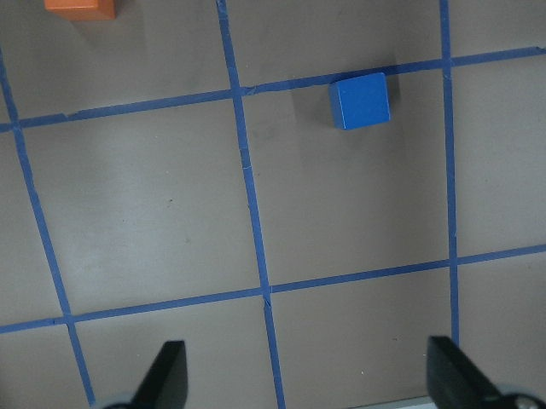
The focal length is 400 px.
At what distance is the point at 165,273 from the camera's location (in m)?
0.48

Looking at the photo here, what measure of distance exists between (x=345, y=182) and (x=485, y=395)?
1.215 feet

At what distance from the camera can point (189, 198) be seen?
18.29 inches

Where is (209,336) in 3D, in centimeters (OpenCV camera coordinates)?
(-8.3, 16.7, 50.7)

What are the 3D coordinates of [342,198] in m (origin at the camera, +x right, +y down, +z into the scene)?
(0.082, -0.009, 0.474)

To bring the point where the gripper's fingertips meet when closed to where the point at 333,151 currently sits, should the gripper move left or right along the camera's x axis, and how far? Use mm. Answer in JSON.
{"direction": "right", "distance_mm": 57}

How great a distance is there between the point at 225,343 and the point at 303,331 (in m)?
0.10

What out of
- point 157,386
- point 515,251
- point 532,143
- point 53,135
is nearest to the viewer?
point 157,386

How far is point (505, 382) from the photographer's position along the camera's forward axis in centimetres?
54.8

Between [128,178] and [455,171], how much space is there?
38.6 centimetres

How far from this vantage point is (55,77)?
427mm

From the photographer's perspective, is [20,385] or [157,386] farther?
[20,385]

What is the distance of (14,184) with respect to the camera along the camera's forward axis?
0.45 m

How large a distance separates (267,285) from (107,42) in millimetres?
332

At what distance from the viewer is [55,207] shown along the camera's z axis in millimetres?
459

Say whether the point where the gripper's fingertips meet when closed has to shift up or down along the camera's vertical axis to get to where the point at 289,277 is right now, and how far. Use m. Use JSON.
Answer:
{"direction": "down", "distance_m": 0.031}

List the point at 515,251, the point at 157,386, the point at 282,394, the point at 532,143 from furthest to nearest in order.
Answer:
the point at 282,394, the point at 515,251, the point at 532,143, the point at 157,386

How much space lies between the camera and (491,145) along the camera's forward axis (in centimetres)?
46.8

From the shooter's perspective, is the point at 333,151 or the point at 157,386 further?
the point at 333,151

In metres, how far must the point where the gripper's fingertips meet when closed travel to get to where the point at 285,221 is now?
0.32

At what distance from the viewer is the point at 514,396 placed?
0.10 m

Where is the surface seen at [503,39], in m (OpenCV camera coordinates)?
(0.257, -0.187, 0.441)

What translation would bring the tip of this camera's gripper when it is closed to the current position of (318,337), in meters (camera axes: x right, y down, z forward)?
(0.046, 0.115, 0.356)

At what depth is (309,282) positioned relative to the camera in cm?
49.7

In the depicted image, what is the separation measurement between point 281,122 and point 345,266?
0.19 metres

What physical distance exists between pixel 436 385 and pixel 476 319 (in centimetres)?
44.8
